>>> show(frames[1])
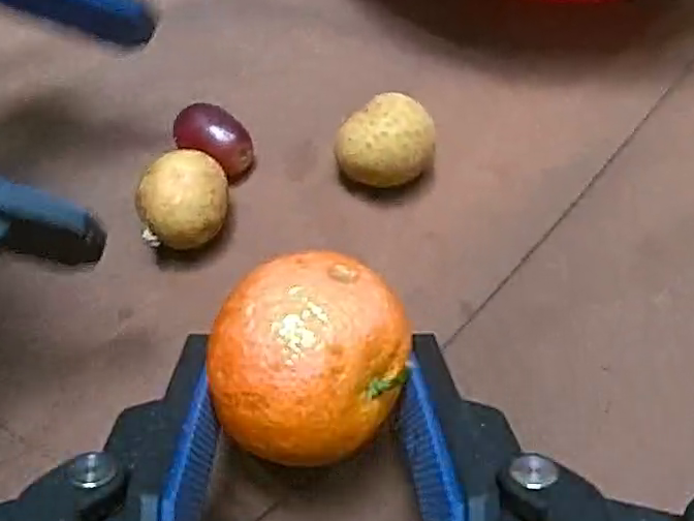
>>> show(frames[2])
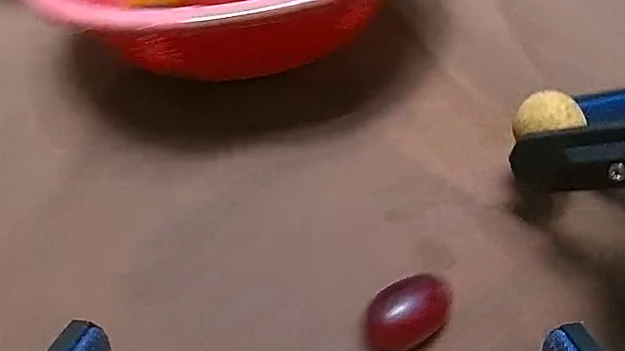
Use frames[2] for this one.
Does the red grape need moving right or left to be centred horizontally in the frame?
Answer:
left
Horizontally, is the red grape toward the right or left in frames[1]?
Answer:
left
